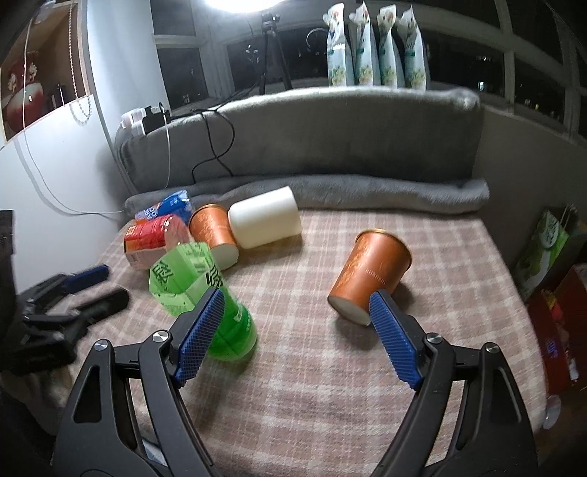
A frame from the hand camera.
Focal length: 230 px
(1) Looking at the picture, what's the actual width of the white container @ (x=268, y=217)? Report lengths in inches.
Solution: ~3.7 inches
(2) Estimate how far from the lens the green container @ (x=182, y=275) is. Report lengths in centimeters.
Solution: ~18.1 centimeters
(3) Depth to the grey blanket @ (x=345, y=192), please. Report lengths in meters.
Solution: ~0.367 meters
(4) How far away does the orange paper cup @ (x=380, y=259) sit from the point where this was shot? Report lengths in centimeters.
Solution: ~21.0 centimeters
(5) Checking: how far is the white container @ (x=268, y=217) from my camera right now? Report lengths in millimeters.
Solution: ~305 millimeters
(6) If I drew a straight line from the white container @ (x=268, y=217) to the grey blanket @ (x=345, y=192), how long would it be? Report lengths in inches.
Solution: ~5.6 inches
